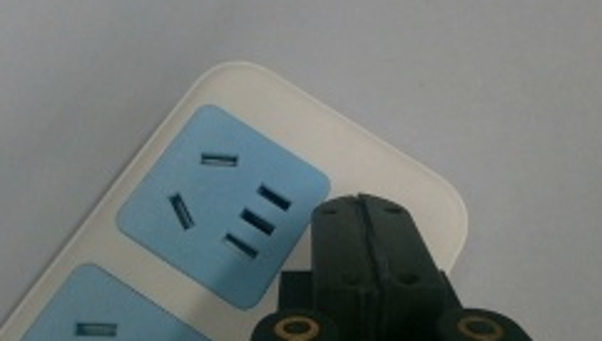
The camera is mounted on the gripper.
1. Which would the camera see as farther away: pixel <125, 130> or pixel <240, 148>?
Pixel <125, 130>.
2. Please tell me the depth of pixel <419, 210> as seen from the camera. Roughly is fine.
Roughly 120 millimeters.
3. What distance separates pixel <339, 292> from pixel <533, 8>? Roughly is fine.
Roughly 139 millimeters.
4. Pixel <491, 255>: how much farther than pixel <339, 292>? Roughly is fine.
Roughly 73 millimeters.
